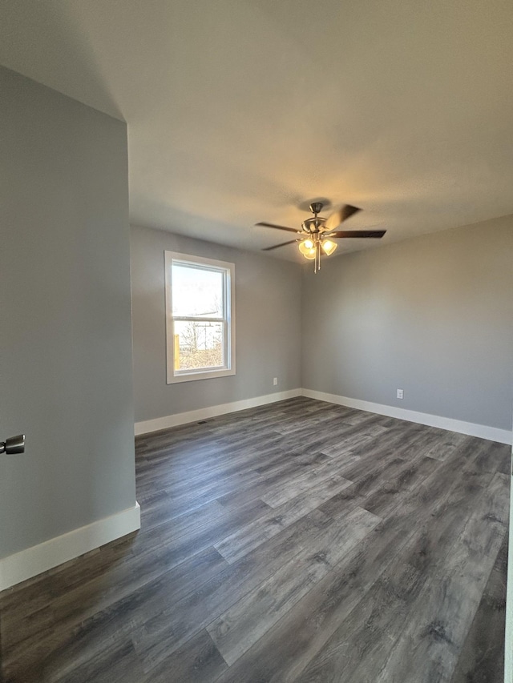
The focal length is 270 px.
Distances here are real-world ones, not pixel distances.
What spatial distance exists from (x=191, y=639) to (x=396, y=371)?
3.70 metres

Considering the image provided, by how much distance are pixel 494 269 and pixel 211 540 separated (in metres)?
3.88

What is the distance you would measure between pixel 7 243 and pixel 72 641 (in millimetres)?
1771

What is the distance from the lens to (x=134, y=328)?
326 cm

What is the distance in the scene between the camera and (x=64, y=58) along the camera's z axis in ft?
4.12

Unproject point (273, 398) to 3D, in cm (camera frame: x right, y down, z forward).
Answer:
(30, 100, 479)

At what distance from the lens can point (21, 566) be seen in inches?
53.7

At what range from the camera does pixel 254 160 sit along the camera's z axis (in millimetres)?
2002

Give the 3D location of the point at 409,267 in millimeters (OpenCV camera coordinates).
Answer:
(2110, -1025, 3744)

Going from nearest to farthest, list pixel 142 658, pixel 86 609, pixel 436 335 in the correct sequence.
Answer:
1. pixel 142 658
2. pixel 86 609
3. pixel 436 335

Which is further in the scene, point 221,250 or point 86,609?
point 221,250

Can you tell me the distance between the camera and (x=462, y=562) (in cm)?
150

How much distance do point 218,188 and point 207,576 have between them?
9.08 ft

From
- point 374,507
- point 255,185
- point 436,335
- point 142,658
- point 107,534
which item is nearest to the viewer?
point 142,658

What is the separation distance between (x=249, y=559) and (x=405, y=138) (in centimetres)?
272

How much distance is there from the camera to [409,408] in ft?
12.4

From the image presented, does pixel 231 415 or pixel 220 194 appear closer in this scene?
pixel 220 194

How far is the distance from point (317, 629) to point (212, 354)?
3.20 metres

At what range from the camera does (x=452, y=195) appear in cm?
255

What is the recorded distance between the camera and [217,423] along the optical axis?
3.72 metres

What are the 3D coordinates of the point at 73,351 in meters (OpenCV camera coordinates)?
(-1.01, 0.05, 1.50)

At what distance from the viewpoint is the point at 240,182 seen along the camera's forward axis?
2309 millimetres

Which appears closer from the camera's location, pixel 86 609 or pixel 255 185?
pixel 86 609
